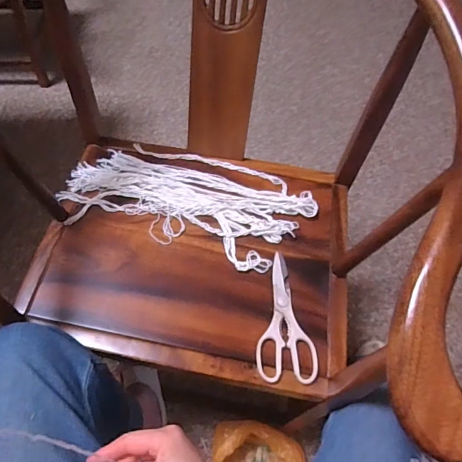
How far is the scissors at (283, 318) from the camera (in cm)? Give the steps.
Opposite edges: (277, 252), (276, 382)
Real size across the view ≈ 19.6 cm
Size in the image = √((277 - 276)² + (382 - 252)²) = 130 px
Focal length ≈ 400 px
Distance from the camera = focal length × real size / size in the image = 400 × 19.6 / 130 = 60.3 cm
